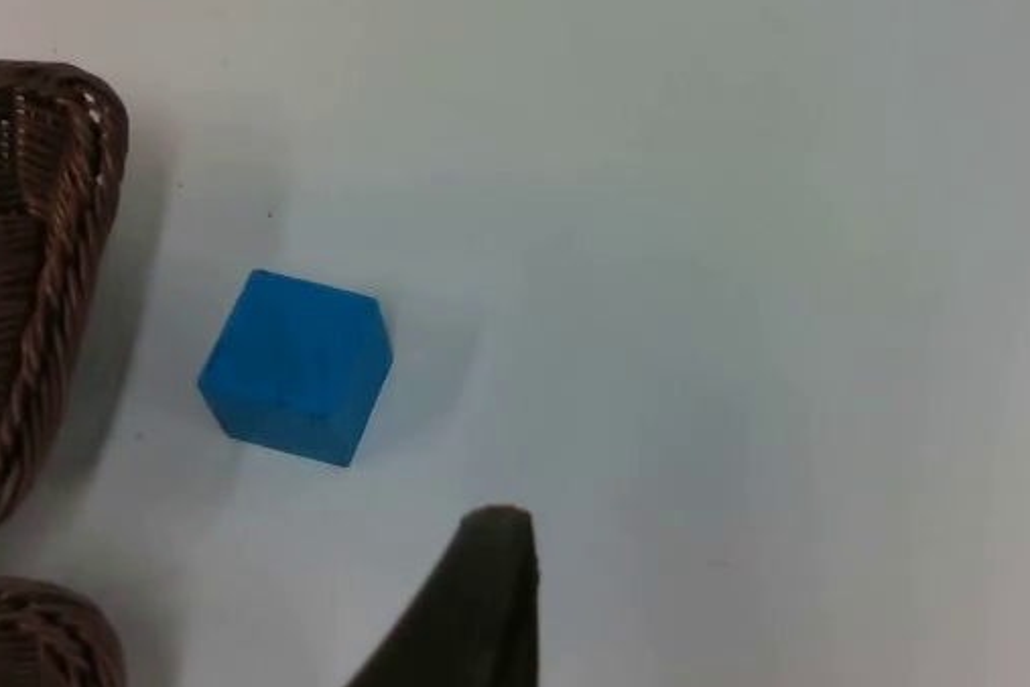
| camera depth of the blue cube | 43.4 cm |
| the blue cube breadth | 6.4 cm |
